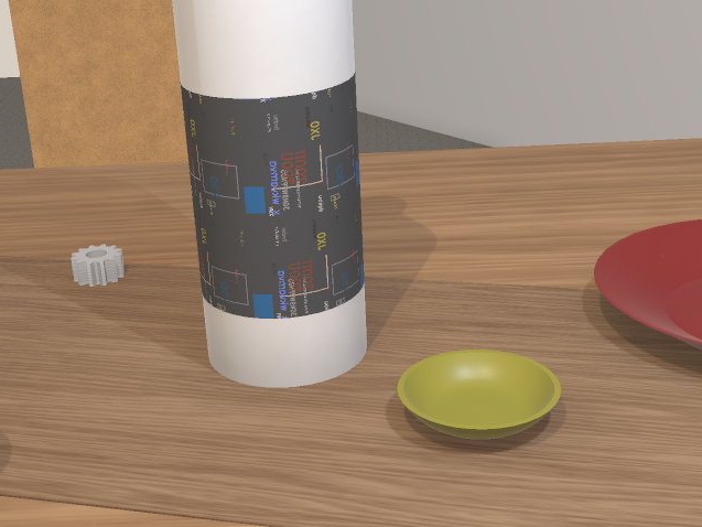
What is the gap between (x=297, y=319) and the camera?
1.982 feet

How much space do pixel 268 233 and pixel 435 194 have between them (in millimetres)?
316

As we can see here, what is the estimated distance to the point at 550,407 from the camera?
1.821 ft

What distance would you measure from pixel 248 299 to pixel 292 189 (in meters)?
0.064

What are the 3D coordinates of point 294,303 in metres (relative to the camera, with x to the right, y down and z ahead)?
(-0.028, 0.020, 0.600)

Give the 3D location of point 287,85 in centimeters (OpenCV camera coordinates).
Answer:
(-3.0, -8.4, 55.7)

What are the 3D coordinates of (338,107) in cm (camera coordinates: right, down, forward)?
(-0.6, -7.6, 57.8)

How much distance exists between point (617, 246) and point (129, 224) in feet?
1.146

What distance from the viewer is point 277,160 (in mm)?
570

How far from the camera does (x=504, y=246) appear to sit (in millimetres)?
784

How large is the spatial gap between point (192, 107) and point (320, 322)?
12.7cm

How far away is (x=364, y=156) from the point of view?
97.4 centimetres

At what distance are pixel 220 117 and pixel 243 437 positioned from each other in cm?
15.5

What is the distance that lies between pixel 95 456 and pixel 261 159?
0.163 meters

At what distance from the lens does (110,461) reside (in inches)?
22.03

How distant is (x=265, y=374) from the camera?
616mm

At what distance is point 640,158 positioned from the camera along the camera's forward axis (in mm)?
936

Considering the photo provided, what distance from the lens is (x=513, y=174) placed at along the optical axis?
91.4 cm
